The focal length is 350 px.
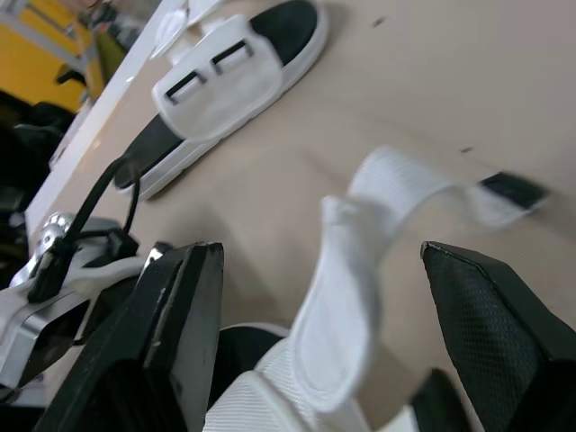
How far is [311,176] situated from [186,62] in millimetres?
130

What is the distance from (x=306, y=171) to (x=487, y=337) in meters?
0.20

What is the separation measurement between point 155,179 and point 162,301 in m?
0.30

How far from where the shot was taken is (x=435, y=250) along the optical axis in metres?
0.10

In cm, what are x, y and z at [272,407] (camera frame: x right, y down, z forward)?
(-0.7, 7.8, 14.4)

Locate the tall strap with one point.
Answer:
[341,306]

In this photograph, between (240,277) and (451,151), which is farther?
(240,277)

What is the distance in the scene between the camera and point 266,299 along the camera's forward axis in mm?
234

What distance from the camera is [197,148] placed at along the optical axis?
329 mm

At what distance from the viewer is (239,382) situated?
0.538 ft

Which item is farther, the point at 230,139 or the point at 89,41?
the point at 89,41

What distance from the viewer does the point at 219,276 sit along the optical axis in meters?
0.09

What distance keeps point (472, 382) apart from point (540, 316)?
0.91 inches

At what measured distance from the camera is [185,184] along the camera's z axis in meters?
0.35

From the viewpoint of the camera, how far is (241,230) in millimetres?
275

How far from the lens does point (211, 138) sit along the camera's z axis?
0.32 meters

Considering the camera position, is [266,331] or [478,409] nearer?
[478,409]

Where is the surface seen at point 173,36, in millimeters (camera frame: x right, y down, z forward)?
(-116, -181, 349)
